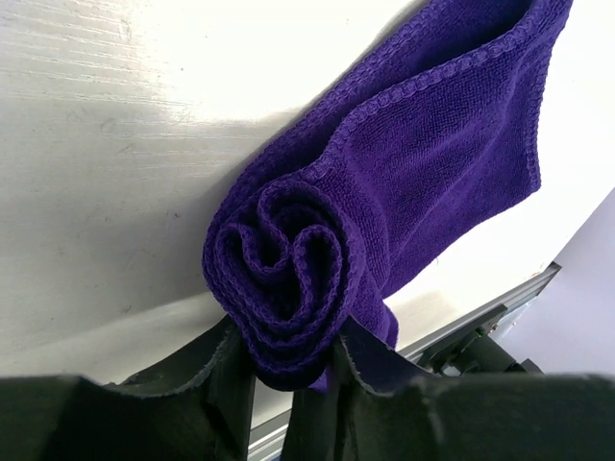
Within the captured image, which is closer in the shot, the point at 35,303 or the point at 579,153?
the point at 35,303

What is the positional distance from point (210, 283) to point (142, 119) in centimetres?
5.1

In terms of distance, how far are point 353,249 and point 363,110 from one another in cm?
4.6

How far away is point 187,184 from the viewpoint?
0.112 m

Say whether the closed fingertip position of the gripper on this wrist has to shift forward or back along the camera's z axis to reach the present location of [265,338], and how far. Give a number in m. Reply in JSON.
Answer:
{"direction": "back", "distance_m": 0.040}

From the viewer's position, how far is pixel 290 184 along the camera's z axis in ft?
0.383

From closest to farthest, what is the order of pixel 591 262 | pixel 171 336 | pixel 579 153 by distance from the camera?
pixel 171 336 < pixel 579 153 < pixel 591 262

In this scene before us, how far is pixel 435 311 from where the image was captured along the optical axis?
373 millimetres

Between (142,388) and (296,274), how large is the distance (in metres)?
0.057

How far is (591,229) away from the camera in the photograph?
2.046ft

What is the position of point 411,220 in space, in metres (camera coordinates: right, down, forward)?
(0.044, -0.006, 0.170)

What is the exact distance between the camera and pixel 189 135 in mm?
103

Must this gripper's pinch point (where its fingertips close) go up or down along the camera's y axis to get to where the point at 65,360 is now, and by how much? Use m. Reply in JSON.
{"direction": "down", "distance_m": 0.019}

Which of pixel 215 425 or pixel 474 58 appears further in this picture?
pixel 474 58

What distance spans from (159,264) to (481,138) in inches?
5.46

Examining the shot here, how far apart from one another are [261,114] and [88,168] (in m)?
0.049

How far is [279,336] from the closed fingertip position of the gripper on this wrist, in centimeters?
3.9

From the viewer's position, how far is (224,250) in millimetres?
112

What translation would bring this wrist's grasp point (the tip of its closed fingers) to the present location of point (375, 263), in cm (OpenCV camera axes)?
(3.4, -1.2, 1.2)

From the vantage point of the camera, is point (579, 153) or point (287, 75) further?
point (579, 153)

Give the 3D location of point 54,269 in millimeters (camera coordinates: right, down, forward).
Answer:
(-73, 10, 104)

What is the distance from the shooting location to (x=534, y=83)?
0.538 ft

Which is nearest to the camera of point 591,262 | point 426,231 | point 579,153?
point 426,231

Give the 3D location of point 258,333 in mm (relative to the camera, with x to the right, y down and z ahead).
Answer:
(-16, 29, 109)

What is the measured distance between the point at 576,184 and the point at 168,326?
1.396 ft

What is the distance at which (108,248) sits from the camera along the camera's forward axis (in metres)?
0.110

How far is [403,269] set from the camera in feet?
0.673
